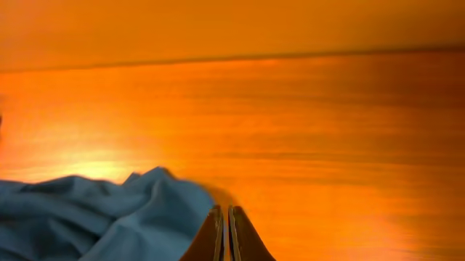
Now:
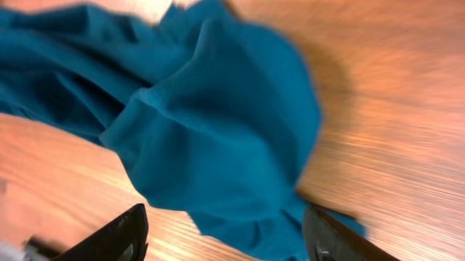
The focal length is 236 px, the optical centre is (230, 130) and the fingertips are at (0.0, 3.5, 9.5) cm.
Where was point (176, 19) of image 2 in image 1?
[136, 180]
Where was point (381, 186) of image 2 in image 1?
out of view
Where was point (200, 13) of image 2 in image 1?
[150, 177]
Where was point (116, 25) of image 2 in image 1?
[96, 186]
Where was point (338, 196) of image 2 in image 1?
out of view
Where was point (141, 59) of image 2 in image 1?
[113, 204]
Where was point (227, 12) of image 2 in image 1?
[166, 175]
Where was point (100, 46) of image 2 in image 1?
[84, 199]
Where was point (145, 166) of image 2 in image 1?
out of view
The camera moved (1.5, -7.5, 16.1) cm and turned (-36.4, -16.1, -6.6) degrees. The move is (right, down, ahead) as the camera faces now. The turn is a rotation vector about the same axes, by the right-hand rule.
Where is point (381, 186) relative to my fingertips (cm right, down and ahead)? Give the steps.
Same point in image 1: out of view, so can't triangulate
Depth by eye ≈ 24.7 cm
Right of the camera ≈ 16.0 cm
Down from the camera ≈ 6.0 cm
Offset = (right, down, depth) - fingertips = (16.0, 6.0, 24.7) - (0.0, 3.5, 9.5) = (16.0, 2.5, 15.2) cm
Would the fingertips close on that exact spot? no
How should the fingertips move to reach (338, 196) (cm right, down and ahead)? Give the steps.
Same point in image 1: out of view, so can't triangulate
Depth by eye ≈ 26.5 cm
Right of the camera ≈ 12.3 cm
Down from the camera ≈ 7.6 cm
Offset = (right, down, depth) - fingertips = (12.3, 7.6, 26.5) - (0.0, 3.5, 9.5) = (12.3, 4.1, 17.0) cm
Would the fingertips close on that exact spot? no
